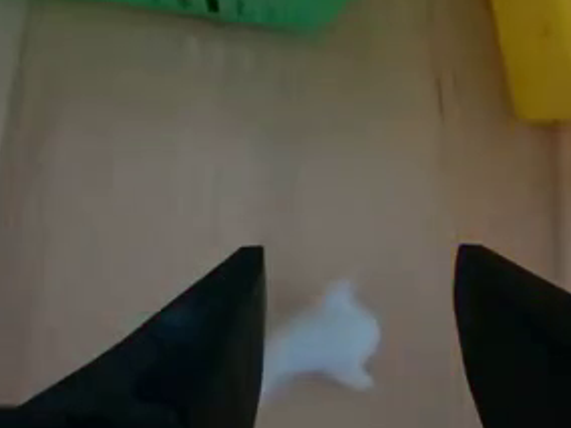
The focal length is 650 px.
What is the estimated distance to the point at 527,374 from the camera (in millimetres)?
80

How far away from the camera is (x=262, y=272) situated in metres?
0.096

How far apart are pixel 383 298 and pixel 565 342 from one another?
0.088m

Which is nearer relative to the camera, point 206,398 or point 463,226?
point 206,398

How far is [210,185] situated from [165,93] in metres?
0.027

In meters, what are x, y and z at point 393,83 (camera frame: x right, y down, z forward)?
(0.028, -0.034, 0.168)

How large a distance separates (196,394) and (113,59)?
0.397 ft

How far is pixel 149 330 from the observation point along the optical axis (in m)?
0.076

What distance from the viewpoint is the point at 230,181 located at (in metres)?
0.162

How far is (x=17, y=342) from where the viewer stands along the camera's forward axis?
0.501 feet

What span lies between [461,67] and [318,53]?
0.038 metres

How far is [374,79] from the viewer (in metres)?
0.168

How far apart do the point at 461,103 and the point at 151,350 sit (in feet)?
0.401

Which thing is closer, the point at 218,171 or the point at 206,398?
the point at 206,398

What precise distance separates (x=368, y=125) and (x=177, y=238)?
0.182ft

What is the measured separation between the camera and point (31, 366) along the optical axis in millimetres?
152

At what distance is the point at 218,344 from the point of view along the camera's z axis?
0.073 meters

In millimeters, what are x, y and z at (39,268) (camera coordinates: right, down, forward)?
(-58, 13, 156)

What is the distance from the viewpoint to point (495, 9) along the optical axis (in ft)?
0.523

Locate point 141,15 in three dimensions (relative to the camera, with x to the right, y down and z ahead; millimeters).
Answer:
(-38, -52, 168)
